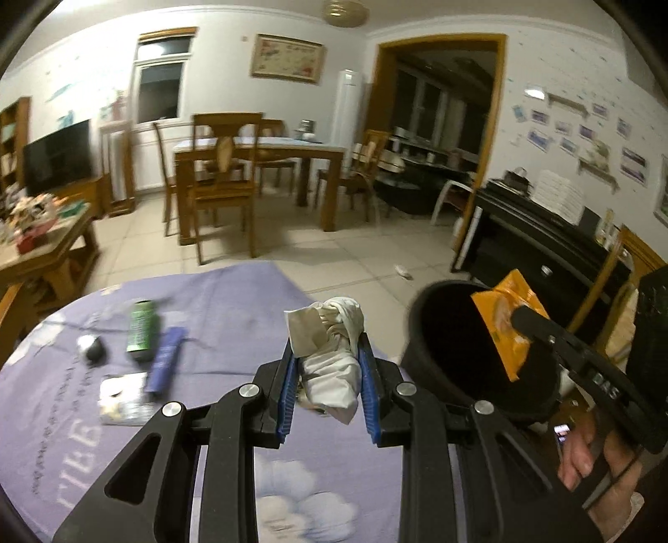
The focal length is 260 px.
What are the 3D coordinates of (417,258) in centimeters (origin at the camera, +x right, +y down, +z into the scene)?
(77.8, -19.3, 215.8)

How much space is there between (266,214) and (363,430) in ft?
8.275

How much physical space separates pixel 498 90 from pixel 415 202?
1.818 meters

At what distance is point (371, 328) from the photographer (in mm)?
1353

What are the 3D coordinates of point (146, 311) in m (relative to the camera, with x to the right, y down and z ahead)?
(-0.206, 0.035, 0.238)

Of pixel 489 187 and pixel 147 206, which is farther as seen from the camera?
pixel 147 206

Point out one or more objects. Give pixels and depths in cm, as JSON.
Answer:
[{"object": "lilac flowered tablecloth", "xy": [234, 301], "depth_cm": 30.6}, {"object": "blue sachet", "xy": [165, 361], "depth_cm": 20.4}, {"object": "green tin", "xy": [143, 330], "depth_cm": 21.5}, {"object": "crumpled white paper tissue wad", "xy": [332, 355], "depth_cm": 10.2}]

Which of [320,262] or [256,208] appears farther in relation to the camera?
[256,208]

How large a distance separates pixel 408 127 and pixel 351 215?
2584 millimetres

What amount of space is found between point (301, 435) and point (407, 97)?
4.910 meters

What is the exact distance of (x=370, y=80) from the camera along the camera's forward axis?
292.0cm

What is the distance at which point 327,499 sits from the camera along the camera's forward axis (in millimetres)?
137

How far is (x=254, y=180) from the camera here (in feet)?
4.889

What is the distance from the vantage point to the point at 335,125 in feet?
10.120

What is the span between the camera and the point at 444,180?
10.697 ft

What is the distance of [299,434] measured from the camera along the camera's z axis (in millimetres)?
183

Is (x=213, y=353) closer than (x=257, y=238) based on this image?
Yes

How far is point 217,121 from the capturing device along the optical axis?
3.645ft
